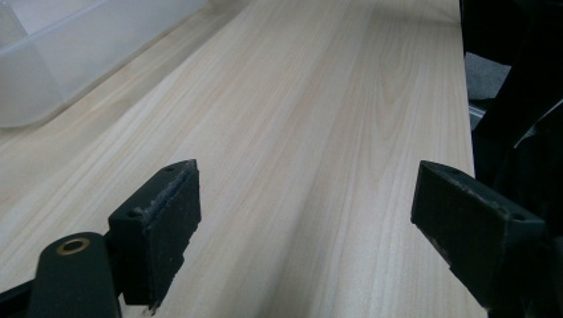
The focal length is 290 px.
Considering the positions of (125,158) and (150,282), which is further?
(125,158)

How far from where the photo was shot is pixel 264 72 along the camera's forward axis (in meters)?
0.227

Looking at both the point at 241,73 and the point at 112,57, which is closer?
the point at 112,57

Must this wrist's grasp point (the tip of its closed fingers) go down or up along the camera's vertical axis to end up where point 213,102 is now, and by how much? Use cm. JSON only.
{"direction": "up", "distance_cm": 4.7}

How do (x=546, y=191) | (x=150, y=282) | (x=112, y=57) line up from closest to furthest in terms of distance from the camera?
(x=150, y=282)
(x=112, y=57)
(x=546, y=191)

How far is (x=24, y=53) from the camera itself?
0.433 ft

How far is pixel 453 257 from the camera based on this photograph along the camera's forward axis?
7.8 cm

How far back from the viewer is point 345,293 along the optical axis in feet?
0.458

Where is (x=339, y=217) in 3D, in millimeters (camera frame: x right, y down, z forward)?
(32, 33, 163)

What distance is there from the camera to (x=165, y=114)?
0.607ft

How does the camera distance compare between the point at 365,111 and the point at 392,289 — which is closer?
the point at 392,289

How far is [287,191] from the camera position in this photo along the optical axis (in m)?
0.167

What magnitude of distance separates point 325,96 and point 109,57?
0.499 feet

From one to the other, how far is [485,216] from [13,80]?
19.3 centimetres

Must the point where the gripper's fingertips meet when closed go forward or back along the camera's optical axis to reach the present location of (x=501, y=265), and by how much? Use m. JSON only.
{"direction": "back", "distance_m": 0.049}

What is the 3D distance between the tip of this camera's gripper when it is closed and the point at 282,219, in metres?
0.051

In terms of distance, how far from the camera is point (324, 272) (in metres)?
0.144

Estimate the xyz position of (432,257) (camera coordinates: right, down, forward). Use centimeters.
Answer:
(8.3, 5.4, 15.8)

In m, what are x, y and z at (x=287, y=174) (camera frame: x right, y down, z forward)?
(0.004, 0.009, 0.174)

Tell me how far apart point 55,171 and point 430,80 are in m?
0.289

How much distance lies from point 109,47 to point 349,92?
0.172m

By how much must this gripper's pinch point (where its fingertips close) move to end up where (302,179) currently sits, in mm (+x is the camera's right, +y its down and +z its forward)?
(3, 5, 61)

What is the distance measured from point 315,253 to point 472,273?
8.5cm

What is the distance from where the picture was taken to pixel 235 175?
6.61 inches

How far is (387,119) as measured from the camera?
0.219m

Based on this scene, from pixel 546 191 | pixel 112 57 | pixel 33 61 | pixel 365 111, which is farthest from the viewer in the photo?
pixel 546 191
